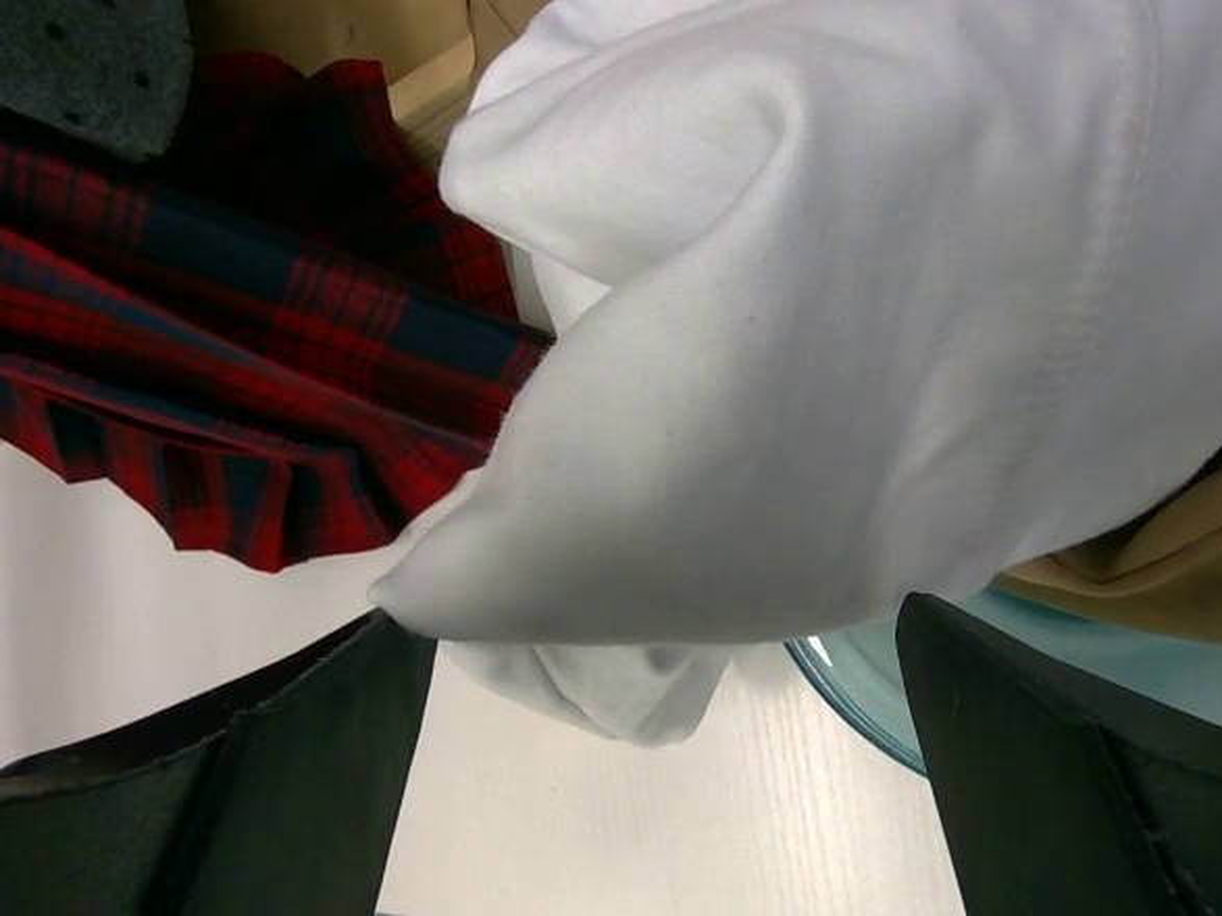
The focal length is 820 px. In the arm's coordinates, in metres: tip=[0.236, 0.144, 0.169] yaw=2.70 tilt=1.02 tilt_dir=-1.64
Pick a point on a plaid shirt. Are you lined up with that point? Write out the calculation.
Plaid shirt: at (257, 332)
Going straight down, the gripper lands at: (664, 614)
Error right in the image ≈ -0.190 m
Error up in the image ≈ 0.089 m
Image right, in the arm's axes = (cos(yaw), sin(yaw)) = (cos(2.70), sin(2.70)) = (-0.904, 0.427)
Image up, in the arm's axes = (-sin(yaw), cos(yaw)) = (-0.427, -0.904)
Move = error right · image right + error up · image up = -0.190 · (-0.904, 0.427) + 0.089 · (-0.427, -0.904) = (0.134, -0.162) m
Goal = tip + move = (0.236, 0.144) + (0.134, -0.162) = (0.370, -0.018) m
Length of the move = √(0.134² + (-0.162)²) = 0.210 m
Lined up (within 0.02 m)? 0.210 ≥ 0.02, so no
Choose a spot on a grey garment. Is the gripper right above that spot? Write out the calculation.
Grey garment: at (90, 67)
Going straight down, the gripper lands at: (664, 614)
Error right in the image ≈ -0.178 m
Error up in the image ≈ 0.150 m
Image right, in the arm's axes = (cos(yaw), sin(yaw)) = (cos(2.70), sin(2.70)) = (-0.904, 0.427)
Image up, in the arm's axes = (-sin(yaw), cos(yaw)) = (-0.427, -0.904)
Move = error right · image right + error up · image up = -0.178 · (-0.904, 0.427) + 0.150 · (-0.427, -0.904) = (0.097, -0.212) m
Goal = tip + move = (0.236, 0.144) + (0.097, -0.212) = (0.333, -0.068) m
Length of the move = √(0.097² + (-0.212)²) = 0.233 m
Lined up (within 0.02 m)? 0.233 ≥ 0.02, so no
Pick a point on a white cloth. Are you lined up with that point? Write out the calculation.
White cloth: at (919, 286)
Going straight down, the gripper lands at: (664, 614)
Error right in the image ≈ 0.048 m
Error up in the image ≈ 0.054 m
Image right, in the arm's axes = (cos(yaw), sin(yaw)) = (cos(2.70), sin(2.70)) = (-0.904, 0.427)
Image up, in the arm's axes = (-sin(yaw), cos(yaw)) = (-0.427, -0.904)
Move = error right · image right + error up · image up = 0.048 · (-0.904, 0.427) + 0.054 · (-0.427, -0.904) = (-0.066, -0.028) m
Goal = tip + move = (0.236, 0.144) + (-0.066, -0.028) = (0.170, 0.116) m
Length of the move = √((-0.066)² + (-0.028)²) = 0.072 m
Lined up (within 0.02 m)? 0.072 ≥ 0.02, so no
